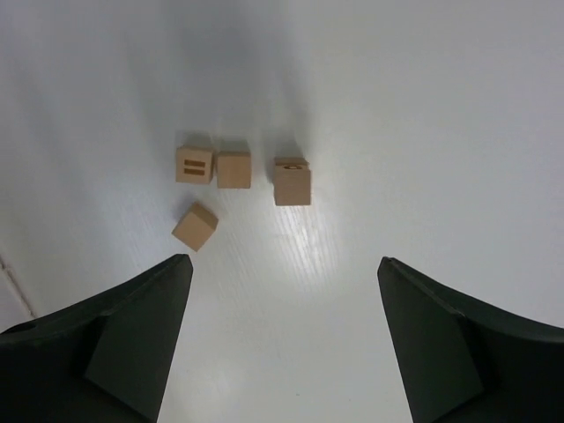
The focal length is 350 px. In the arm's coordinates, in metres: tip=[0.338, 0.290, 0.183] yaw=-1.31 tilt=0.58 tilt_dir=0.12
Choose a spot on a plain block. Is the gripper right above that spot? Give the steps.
Plain block: pixel (233, 169)
Going straight down, the gripper lands at: (264, 181)
Offset right in the picture ≈ -0.028 m
Offset up in the picture ≈ 0.016 m
Picture right, in the arm's axes = (cos(yaw), sin(yaw)) = (cos(-1.31), sin(-1.31)) = (0.258, -0.966)
Picture up, in the arm's axes = (-sin(yaw), cos(yaw)) = (0.966, 0.258)
Move = offset right × picture right + offset up × picture up = -0.028 × (0.258, -0.966) + 0.016 × (0.966, 0.258) = (0.008, 0.031) m
Target = tip + move = (0.338, 0.290) + (0.008, 0.031) = (0.346, 0.321) m
Length of the move = √(0.008² + 0.031²) = 0.032 m
Lined up (within 0.02 m)? 0.032 ≥ 0.02, so no
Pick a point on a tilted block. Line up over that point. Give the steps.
Tilted block: pixel (195, 227)
Going straight down, the gripper lands at: (264, 181)
Offset right in the picture ≈ -0.066 m
Offset up in the picture ≈ -0.037 m
Picture right, in the arm's axes = (cos(yaw), sin(yaw)) = (cos(-1.31), sin(-1.31)) = (0.258, -0.966)
Picture up, in the arm's axes = (-sin(yaw), cos(yaw)) = (0.966, 0.258)
Move = offset right × picture right + offset up × picture up = -0.066 × (0.258, -0.966) + (-0.037) × (0.966, 0.258) = (-0.053, 0.054) m
Target = tip + move = (0.338, 0.290) + (-0.053, 0.054) = (0.285, 0.344) m
Length of the move = √((-0.053)² + 0.054²) = 0.076 m
Lined up before the move (within 0.02 m)? 0.076 ≥ 0.02, so no
